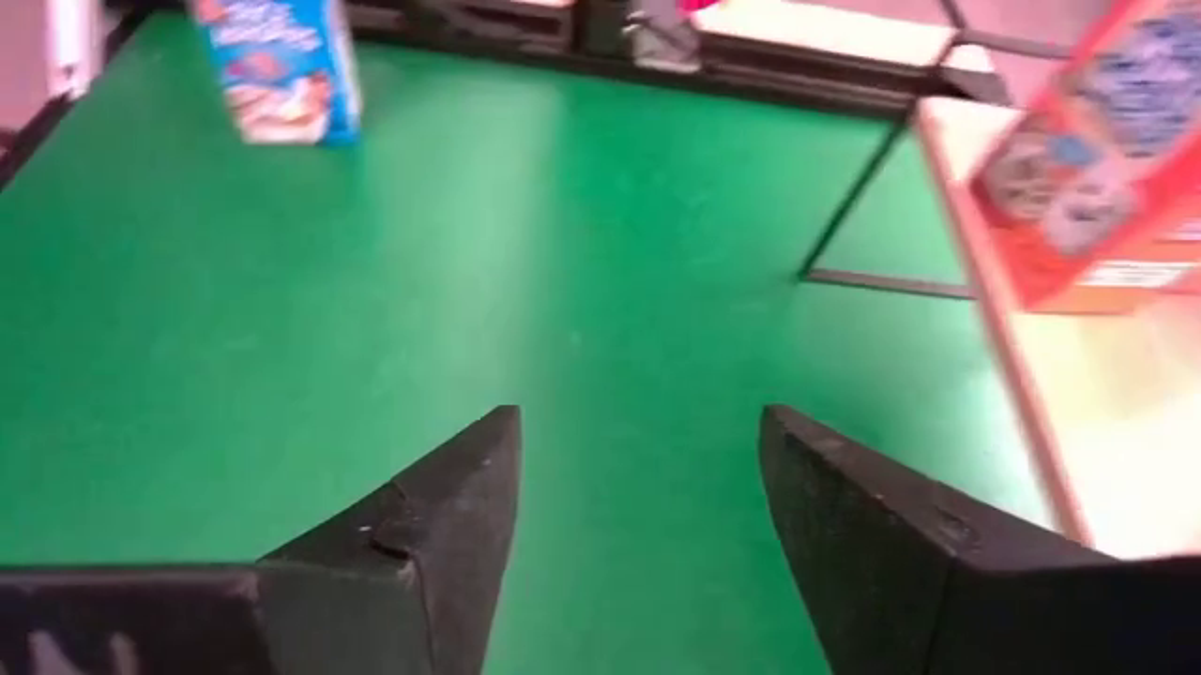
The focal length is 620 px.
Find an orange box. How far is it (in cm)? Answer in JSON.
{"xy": [1085, 180], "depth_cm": 20.8}
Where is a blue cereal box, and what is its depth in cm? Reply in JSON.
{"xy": [276, 38], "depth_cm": 36.6}
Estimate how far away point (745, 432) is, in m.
0.357
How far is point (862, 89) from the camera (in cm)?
53.9
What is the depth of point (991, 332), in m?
0.239
